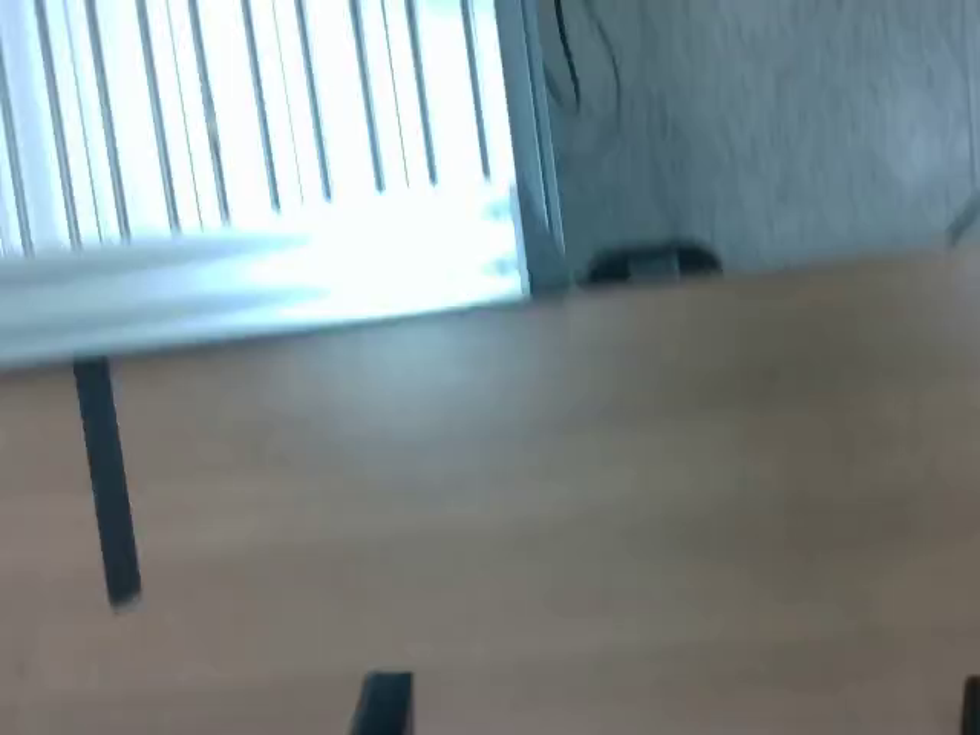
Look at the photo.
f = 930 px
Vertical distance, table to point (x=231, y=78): 70 mm
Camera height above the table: 568 mm
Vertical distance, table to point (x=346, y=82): 69 mm
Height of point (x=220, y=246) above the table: 69 mm
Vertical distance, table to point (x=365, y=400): 0 mm
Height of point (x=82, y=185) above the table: 69 mm
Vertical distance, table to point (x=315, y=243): 68 mm
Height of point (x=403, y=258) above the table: 66 mm
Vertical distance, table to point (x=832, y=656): 0 mm
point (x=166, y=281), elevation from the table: 63 mm
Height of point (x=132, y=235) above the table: 67 mm
